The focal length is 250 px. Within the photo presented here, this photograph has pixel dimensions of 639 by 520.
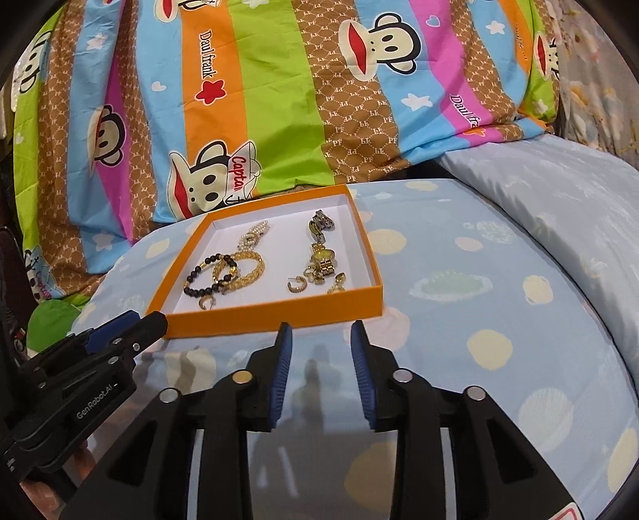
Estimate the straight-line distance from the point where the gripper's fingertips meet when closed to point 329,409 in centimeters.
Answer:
4.8

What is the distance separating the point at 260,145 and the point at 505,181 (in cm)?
41.9

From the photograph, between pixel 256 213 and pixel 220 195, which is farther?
pixel 220 195

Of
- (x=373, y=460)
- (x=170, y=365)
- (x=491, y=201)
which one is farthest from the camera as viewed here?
(x=491, y=201)

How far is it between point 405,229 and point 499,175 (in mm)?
184

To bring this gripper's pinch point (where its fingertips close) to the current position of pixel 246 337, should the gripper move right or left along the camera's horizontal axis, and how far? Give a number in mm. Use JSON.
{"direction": "left", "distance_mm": 61}

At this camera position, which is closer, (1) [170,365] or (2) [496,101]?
(1) [170,365]

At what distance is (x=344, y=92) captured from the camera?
0.409 metres

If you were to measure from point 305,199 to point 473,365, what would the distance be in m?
0.288

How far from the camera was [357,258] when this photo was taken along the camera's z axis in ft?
0.783

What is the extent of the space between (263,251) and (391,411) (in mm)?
241

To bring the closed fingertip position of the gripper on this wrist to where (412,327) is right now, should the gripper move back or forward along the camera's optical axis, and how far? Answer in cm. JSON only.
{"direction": "forward", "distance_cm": 3.6}

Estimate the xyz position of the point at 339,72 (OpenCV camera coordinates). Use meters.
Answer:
(0.037, -0.406, 0.390)

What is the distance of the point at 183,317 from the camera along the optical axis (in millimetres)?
179

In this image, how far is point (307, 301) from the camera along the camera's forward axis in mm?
169

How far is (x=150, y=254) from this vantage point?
1.130 ft

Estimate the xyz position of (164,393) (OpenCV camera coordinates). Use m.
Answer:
(-0.052, 0.041, 0.062)

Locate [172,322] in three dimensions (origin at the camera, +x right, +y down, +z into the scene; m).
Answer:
(-0.129, 0.046, 0.183)

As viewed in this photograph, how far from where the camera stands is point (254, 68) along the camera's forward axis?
1.267 feet

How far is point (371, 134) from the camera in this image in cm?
41.3

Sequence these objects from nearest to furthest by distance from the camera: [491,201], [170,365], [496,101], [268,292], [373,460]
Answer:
[373,460] < [170,365] < [268,292] < [491,201] < [496,101]

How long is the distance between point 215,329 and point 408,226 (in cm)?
22.8

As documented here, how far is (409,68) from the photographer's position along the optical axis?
38.1 centimetres

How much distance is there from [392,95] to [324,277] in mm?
426

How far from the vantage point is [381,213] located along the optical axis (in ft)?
0.992

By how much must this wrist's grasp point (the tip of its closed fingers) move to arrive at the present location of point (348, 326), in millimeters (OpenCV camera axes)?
(18, 6, 49)

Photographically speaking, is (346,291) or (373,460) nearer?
(373,460)
